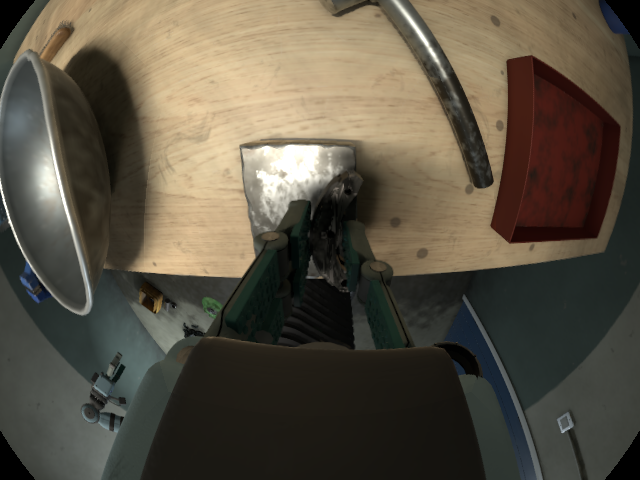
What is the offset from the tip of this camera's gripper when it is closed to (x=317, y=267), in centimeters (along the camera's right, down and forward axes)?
(-0.5, 1.5, 2.0)

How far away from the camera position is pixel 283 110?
0.549ft

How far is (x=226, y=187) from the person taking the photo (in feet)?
0.666

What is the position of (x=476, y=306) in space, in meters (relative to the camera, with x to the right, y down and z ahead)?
(1.101, 0.468, 1.265)

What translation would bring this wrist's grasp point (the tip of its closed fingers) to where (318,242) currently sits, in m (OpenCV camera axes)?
(-0.005, -0.002, 0.010)

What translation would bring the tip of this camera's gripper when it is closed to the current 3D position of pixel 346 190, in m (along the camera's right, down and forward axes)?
(0.013, -0.034, 0.003)

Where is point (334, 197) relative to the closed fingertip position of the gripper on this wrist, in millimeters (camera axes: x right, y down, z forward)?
(5, -28, -5)

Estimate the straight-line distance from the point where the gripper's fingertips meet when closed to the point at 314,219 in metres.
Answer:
0.018

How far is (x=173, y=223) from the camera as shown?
0.738 feet

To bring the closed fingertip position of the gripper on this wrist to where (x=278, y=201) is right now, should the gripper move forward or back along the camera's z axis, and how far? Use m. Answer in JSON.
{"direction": "forward", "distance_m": 0.034}

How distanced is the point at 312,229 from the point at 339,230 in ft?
0.055

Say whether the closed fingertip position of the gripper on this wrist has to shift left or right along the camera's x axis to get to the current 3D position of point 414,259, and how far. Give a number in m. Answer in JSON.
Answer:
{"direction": "right", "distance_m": 0.102}

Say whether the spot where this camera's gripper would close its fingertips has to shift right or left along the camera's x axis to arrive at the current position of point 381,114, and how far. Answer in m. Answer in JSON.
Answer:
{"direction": "right", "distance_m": 0.049}

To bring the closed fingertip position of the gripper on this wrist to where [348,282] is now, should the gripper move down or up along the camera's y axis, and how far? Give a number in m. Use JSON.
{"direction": "down", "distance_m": 0.018}

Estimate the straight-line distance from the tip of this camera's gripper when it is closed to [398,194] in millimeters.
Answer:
108

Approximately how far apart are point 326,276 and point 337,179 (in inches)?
2.65

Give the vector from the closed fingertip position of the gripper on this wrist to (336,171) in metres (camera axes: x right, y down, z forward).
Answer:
(0.008, -0.052, 0.021)

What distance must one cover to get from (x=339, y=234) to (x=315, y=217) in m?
0.019

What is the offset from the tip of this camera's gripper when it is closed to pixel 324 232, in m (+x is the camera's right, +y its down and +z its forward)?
(-0.001, -0.008, 0.006)

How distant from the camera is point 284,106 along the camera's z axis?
16.6cm
